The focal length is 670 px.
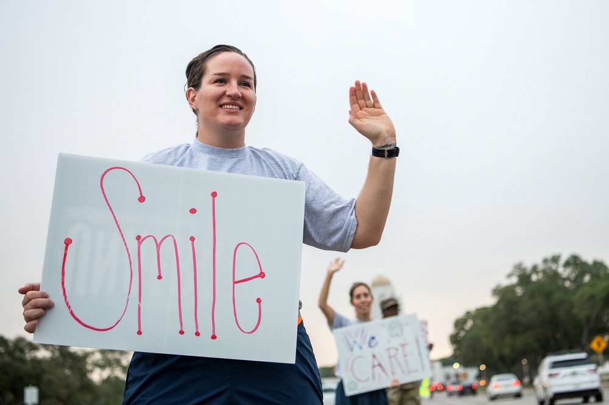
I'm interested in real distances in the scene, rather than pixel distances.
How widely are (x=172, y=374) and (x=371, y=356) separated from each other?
501 centimetres

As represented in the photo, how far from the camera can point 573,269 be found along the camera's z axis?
243 ft

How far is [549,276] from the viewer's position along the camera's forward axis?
72.9m

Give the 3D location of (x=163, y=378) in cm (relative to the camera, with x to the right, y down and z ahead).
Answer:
(-43, 54, 206)

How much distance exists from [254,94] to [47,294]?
39.9 inches

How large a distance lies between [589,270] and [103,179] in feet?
254

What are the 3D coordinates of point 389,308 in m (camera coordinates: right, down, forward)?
(0.91, 1.14, 7.20)

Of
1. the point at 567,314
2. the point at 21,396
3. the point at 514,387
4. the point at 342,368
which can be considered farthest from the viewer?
the point at 567,314

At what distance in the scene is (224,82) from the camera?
246 centimetres

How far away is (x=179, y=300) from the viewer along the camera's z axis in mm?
2098

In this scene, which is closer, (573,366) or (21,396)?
(573,366)

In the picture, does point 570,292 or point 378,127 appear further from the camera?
point 570,292

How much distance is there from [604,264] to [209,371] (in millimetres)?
77805

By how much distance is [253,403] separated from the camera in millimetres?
2033

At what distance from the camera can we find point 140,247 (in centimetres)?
213

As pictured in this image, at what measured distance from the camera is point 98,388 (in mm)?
65500

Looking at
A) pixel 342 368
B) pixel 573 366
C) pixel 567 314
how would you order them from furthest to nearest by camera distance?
pixel 567 314 > pixel 573 366 > pixel 342 368

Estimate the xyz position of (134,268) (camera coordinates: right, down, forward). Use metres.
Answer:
(-0.54, 0.21, 2.12)

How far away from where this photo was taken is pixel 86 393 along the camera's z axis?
205ft

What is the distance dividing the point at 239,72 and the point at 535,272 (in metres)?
78.3

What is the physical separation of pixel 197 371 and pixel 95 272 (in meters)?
0.45

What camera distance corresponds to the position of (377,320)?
23.1 ft

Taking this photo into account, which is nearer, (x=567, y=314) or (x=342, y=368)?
(x=342, y=368)
